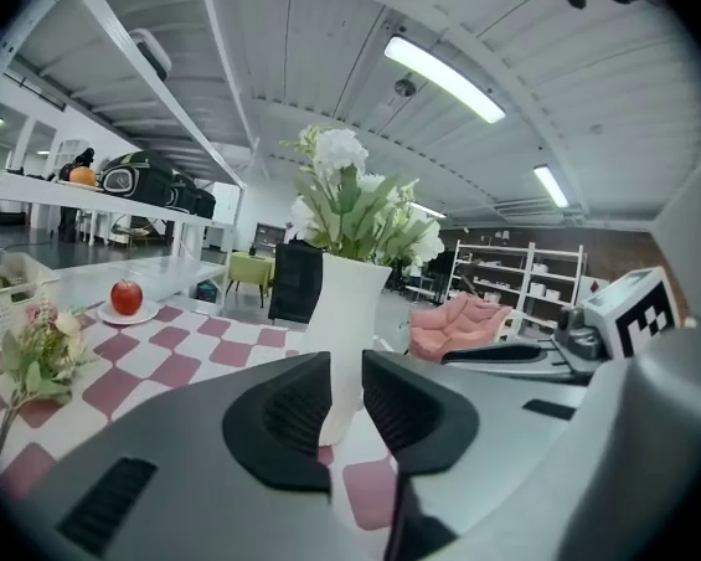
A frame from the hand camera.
Roughly how far is the vase located at (349,312) from the spot at (479,287) in the actual scene? Round it.
502 centimeters

Let me know the depth of the spot at (508,277). Round it.
348 centimeters

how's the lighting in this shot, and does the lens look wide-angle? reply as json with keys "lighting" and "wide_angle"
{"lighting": "bright", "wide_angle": true}

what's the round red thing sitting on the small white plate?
an apple

camera to the vase located at (349,312) longer than camera to the spot at (479,287)? Answer yes or no.
No

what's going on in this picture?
a gripper's dark-tipped fingers are around a white vase of white flowers on a pink and white checked tablecloth, in a large room with shelves and a pink armchair behind.

